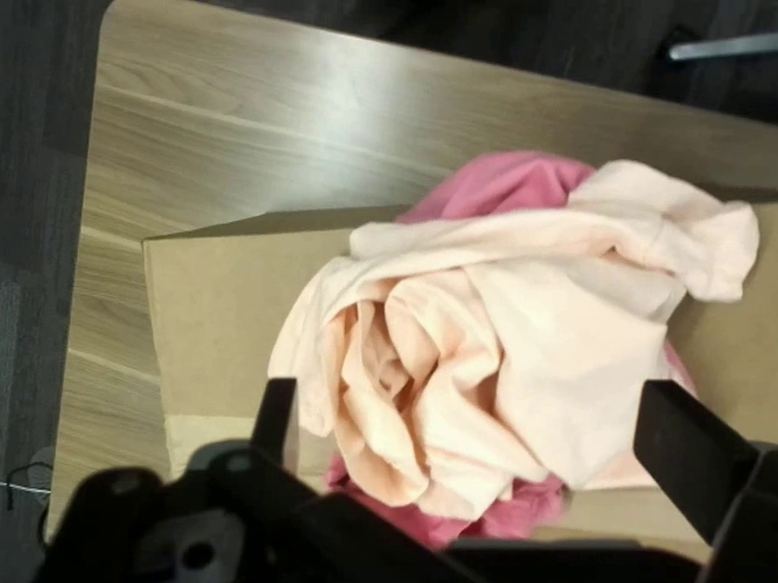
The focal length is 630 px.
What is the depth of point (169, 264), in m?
0.462
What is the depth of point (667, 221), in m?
0.342
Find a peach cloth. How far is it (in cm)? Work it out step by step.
Position in the image: (572, 344)
Edges: (492, 215), (560, 479)
Apparent size = √((560 - 492)² + (479 - 215)²) = 273 px
Real size ≈ 15.1 cm
Distance from the camera = focal length · real size / apparent size = 630 · 15.1 / 273 = 34.8 cm
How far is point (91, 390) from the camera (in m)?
0.824
